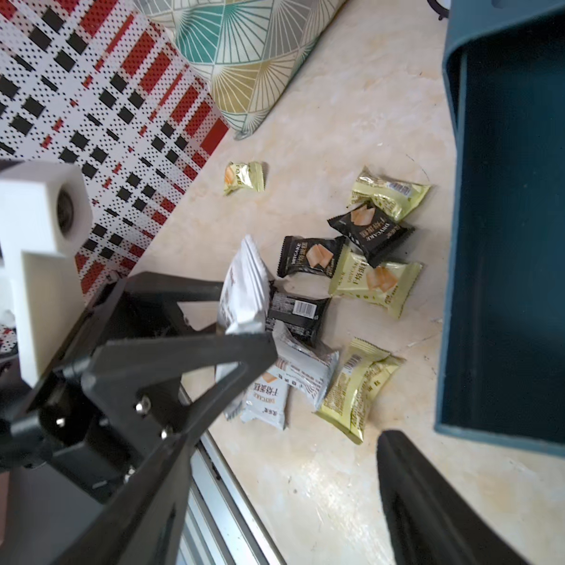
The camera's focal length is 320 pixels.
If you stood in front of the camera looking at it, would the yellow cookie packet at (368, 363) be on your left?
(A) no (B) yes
(B) yes

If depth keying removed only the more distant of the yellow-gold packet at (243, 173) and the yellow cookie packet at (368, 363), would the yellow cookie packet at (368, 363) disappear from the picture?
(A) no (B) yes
(A) no

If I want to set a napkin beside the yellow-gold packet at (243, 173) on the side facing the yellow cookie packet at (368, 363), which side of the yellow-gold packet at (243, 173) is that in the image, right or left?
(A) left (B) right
(B) right

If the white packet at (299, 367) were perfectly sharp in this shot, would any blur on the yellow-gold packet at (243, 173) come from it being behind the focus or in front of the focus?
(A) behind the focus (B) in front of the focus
(A) behind the focus

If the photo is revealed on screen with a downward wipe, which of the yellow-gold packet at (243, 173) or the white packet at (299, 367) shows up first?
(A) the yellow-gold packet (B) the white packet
(A) the yellow-gold packet

